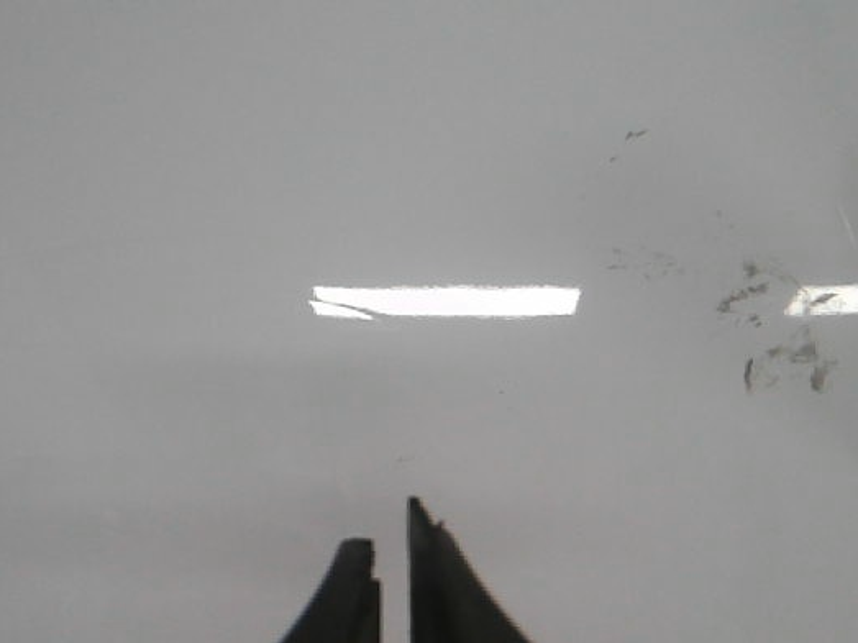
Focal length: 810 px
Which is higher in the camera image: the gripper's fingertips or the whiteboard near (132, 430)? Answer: the whiteboard near (132, 430)
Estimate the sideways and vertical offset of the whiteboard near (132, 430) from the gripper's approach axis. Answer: left 11.9 centimeters; down 8.3 centimeters
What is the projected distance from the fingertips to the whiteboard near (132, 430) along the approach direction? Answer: 23.8 centimeters
